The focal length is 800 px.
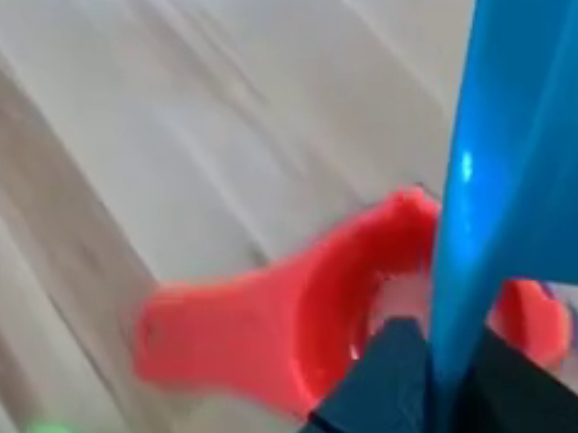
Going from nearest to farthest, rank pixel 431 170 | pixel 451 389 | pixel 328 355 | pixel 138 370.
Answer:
pixel 451 389
pixel 328 355
pixel 138 370
pixel 431 170

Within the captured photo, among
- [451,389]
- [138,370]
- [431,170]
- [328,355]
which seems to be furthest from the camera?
[431,170]

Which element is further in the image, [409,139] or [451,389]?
[409,139]

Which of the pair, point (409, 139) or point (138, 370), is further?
point (409, 139)

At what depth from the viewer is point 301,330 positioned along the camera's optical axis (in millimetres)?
253

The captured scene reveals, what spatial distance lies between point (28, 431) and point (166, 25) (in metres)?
0.185

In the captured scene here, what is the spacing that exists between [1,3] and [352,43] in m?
0.183

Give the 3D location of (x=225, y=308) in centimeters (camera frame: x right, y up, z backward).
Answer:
(-2.0, -3.0, -26.3)

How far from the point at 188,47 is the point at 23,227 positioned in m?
0.110

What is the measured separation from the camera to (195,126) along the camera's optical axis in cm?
34.8

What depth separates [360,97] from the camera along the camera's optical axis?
32.2 cm

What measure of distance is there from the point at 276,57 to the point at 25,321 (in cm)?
15.9

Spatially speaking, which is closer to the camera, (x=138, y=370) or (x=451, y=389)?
(x=451, y=389)

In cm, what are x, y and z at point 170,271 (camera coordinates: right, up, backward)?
(-4.8, -2.3, -33.9)

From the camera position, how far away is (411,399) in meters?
0.078

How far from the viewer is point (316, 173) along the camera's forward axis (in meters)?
0.323

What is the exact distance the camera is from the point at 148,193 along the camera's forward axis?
1.150 ft

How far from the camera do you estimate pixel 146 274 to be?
34.4 cm

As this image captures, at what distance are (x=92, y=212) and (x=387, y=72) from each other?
0.468 feet

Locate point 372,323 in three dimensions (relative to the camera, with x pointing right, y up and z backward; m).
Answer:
(0.030, -0.038, -0.284)

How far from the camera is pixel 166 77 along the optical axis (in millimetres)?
358

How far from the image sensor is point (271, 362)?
250 millimetres

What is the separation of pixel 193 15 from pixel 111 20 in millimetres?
42
